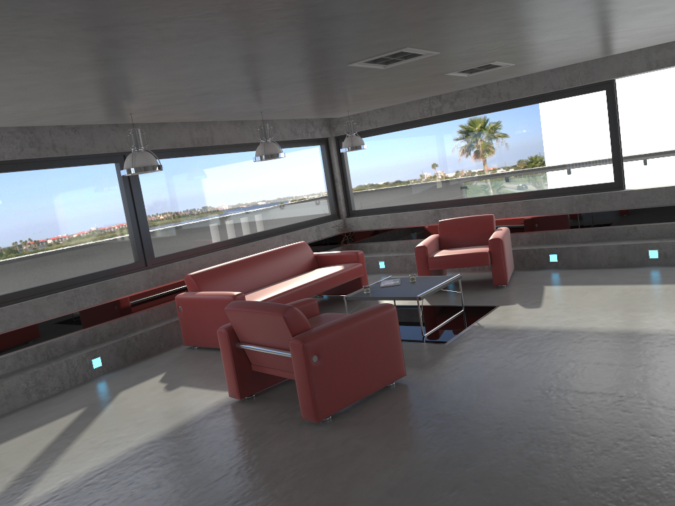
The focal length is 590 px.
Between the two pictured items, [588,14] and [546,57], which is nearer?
[588,14]

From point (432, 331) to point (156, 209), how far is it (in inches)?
157

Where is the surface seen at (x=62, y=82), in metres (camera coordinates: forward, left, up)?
(3.87, 1.79, 1.11)

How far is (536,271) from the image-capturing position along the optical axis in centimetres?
841

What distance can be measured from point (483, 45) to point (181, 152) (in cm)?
465

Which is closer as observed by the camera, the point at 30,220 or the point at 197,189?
the point at 30,220

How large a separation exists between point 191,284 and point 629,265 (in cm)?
565

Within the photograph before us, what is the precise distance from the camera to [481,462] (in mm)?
3471

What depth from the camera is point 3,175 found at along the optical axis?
20.7 feet

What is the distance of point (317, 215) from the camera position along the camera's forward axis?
10521 millimetres

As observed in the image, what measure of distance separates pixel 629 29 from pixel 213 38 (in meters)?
3.90

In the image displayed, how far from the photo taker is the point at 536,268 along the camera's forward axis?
857 centimetres

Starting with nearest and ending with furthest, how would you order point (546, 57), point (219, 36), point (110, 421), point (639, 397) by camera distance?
point (219, 36)
point (639, 397)
point (110, 421)
point (546, 57)

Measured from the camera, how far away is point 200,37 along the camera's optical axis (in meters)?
3.30

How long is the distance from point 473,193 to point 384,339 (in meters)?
5.35

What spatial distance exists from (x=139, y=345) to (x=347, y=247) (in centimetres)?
482

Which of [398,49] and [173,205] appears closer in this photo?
[398,49]

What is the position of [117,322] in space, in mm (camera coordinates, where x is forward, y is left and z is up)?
(7126, 2641, -832)

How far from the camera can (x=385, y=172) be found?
1039 cm

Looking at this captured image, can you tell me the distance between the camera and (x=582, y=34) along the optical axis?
515cm

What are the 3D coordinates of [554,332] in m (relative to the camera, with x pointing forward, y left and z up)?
(5.61, -2.05, -0.75)

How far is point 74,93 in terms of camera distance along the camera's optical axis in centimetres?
427

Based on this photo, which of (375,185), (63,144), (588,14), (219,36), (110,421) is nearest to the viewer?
(219,36)
